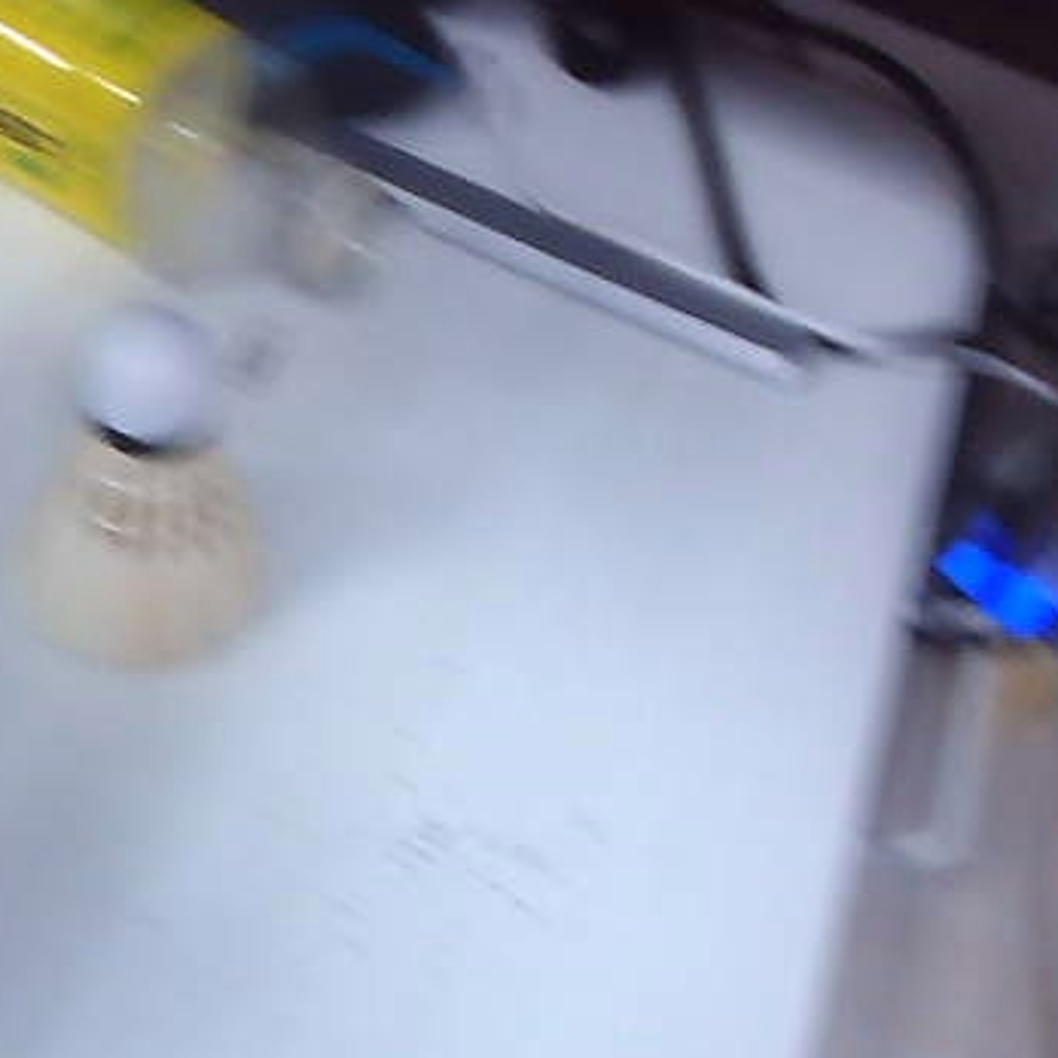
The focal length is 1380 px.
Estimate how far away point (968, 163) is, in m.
0.473
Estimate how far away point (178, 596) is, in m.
0.329
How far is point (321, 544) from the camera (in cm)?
36.2
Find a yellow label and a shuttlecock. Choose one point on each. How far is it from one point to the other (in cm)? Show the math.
Yellow label: pixel (35, 71), depth ≈ 36.1 cm
Shuttlecock: pixel (141, 562), depth ≈ 31.7 cm
Gap across the image ≈ 13.6 cm
Depth gap = 36.1 - 31.7 = 4.4 cm
Total distance = √(gap across the image² + depth gap²) = √(13.6² + 4.4²) = 14.3 cm
